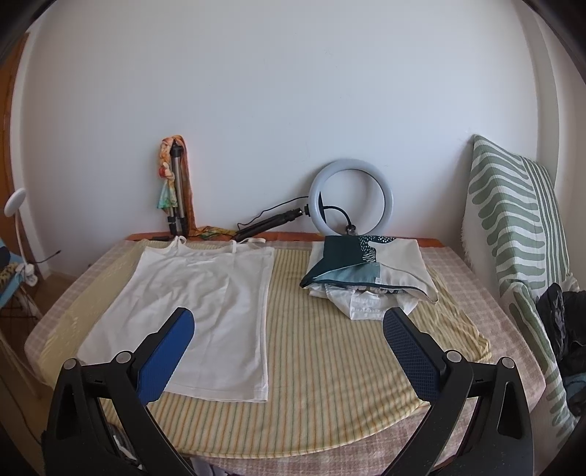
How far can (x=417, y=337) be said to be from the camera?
7.4 cm

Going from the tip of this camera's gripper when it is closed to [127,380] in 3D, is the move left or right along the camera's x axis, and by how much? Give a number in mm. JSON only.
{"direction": "left", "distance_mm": 53}

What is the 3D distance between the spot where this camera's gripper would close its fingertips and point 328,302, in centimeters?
29.9

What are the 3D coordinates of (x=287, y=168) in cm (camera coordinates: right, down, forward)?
(-1.0, -21.8, 62.7)

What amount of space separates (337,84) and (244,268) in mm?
562

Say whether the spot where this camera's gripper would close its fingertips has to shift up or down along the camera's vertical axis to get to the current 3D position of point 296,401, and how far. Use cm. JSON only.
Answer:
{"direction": "down", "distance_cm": 16.8}

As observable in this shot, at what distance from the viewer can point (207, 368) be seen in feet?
0.90

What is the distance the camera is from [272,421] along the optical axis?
0.677 feet

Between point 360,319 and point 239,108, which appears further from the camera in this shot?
point 239,108

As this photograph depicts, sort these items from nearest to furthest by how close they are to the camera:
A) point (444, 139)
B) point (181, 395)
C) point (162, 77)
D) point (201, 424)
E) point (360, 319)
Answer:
point (201, 424)
point (181, 395)
point (360, 319)
point (162, 77)
point (444, 139)

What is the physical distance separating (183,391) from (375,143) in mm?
728

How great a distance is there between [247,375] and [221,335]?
0.09 meters

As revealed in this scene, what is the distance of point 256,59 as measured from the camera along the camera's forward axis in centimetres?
46.8

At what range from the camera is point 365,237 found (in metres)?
0.52

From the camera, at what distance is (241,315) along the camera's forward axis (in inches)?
14.79

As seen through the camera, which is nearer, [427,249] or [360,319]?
[360,319]

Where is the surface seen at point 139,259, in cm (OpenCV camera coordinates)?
(-45.2, 4.9, 55.4)

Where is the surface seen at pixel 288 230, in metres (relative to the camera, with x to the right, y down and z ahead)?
(-0.006, -0.038, 0.721)

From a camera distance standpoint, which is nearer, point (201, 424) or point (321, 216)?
point (201, 424)

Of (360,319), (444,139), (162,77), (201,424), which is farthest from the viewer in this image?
(444,139)

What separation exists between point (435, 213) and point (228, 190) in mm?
711

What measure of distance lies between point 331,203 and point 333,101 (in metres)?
0.31

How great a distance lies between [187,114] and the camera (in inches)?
21.38

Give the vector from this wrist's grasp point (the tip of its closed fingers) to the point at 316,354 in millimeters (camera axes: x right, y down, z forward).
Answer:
(38, 132, 173)

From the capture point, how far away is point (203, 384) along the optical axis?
24.7 centimetres

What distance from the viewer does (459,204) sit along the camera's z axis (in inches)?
25.28

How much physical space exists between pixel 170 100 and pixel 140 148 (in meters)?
0.20
